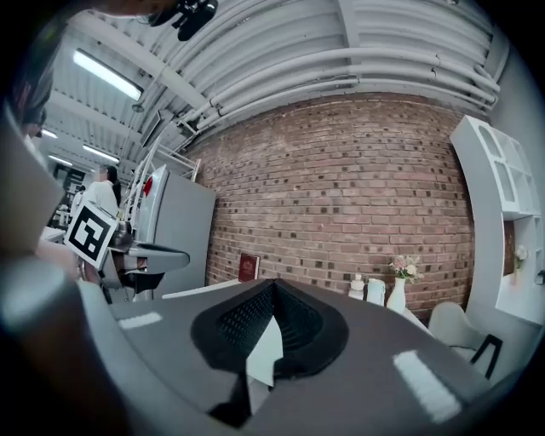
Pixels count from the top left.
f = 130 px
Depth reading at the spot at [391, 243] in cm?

58.5 centimetres

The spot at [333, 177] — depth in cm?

81.8 centimetres

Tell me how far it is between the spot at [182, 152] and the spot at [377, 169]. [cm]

309.1 centimetres

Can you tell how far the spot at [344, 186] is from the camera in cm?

77.4 centimetres

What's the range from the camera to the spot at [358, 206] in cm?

71.2 centimetres

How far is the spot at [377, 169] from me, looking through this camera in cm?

68.8 centimetres

